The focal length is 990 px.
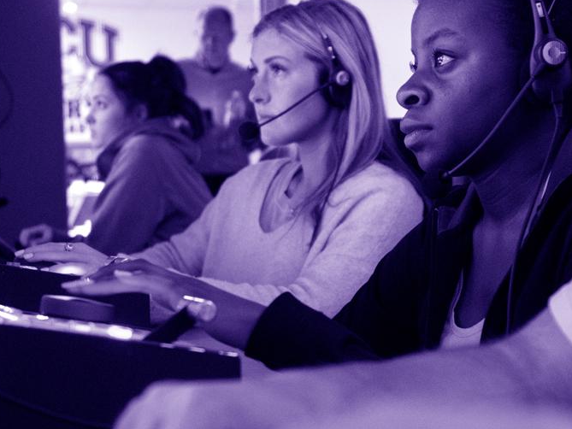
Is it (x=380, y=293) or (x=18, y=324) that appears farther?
(x=380, y=293)

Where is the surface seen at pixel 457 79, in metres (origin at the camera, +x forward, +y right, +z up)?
(1.24, 0.22, 0.17)

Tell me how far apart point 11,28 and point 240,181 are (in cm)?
205

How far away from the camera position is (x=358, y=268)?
1.65 m

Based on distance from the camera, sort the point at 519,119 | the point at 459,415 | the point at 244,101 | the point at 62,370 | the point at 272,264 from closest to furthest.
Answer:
the point at 459,415, the point at 62,370, the point at 519,119, the point at 272,264, the point at 244,101

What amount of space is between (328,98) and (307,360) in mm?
1004

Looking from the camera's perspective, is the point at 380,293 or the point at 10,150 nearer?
the point at 380,293

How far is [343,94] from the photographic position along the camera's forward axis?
1959 millimetres

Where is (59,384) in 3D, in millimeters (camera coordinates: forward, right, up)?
(693, -156, -118)

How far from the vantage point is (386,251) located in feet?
5.58

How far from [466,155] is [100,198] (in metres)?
1.85

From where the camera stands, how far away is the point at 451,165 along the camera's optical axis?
1.28 meters

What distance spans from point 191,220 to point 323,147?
1.03 metres

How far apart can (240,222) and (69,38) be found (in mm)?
7798

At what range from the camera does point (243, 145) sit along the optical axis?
4.61 meters

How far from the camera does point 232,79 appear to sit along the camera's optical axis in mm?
5201

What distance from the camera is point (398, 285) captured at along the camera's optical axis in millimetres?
1311

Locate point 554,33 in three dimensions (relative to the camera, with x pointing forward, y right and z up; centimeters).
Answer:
(116, 32, 22)

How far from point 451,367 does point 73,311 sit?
371 mm

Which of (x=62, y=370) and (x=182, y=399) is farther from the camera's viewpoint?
(x=62, y=370)

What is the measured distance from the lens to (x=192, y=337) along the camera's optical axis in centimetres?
135

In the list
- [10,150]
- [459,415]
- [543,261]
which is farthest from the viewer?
[10,150]

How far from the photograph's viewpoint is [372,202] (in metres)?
1.74
